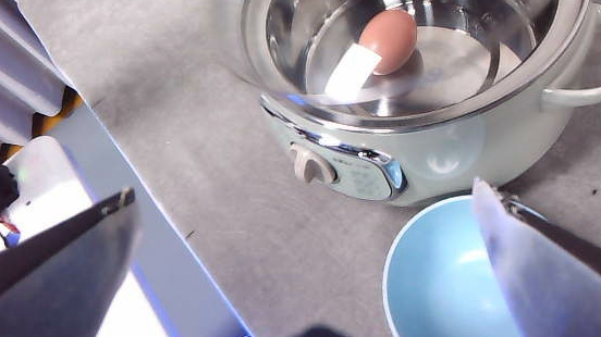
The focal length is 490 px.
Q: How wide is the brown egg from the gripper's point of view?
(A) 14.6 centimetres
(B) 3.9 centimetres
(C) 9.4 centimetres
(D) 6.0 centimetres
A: B
